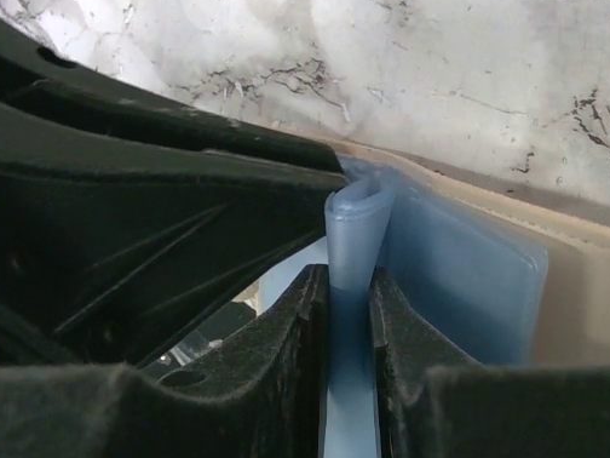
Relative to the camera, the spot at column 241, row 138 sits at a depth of 14.6 centimetres.
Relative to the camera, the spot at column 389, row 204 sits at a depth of 13.7 centimetres.
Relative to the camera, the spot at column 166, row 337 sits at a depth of 14.5 centimetres.
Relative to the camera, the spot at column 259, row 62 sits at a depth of 19.0 centimetres.
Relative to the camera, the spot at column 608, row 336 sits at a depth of 11.3 centimetres.
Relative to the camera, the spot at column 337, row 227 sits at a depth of 13.1 centimetres.
